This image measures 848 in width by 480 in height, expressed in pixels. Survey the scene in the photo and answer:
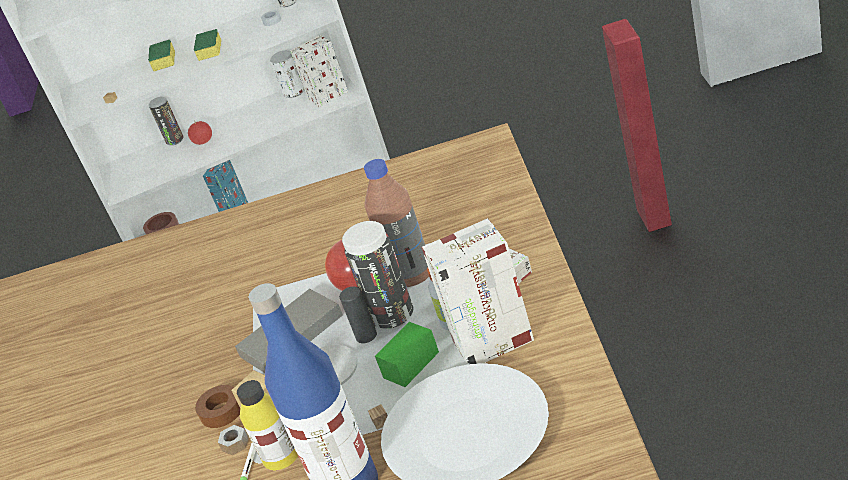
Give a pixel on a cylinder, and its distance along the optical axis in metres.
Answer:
(358, 314), 1.562 metres

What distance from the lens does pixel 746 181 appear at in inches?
116.34

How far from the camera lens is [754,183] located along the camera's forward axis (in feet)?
9.647

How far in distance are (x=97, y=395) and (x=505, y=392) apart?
0.600 meters

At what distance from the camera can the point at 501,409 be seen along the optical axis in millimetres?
1422

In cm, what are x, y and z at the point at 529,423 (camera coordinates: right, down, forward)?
(12.4, 21.5, 138.1)

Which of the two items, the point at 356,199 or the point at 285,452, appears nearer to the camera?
the point at 285,452

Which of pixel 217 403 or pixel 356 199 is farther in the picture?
pixel 356 199

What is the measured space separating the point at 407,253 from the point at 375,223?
0.100 metres

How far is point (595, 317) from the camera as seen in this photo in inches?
106.43

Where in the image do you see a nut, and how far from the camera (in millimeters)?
(229, 440), 1506 millimeters

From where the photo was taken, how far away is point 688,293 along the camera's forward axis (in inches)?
105.73

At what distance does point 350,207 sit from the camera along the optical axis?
186.6 centimetres

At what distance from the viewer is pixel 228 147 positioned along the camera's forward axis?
3.228 m

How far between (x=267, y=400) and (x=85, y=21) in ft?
6.601

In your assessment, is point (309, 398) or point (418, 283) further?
point (418, 283)

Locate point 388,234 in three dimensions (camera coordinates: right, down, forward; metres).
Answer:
(-0.048, -0.008, 1.611)

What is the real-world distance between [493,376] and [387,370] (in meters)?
0.142

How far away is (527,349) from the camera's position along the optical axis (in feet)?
4.922
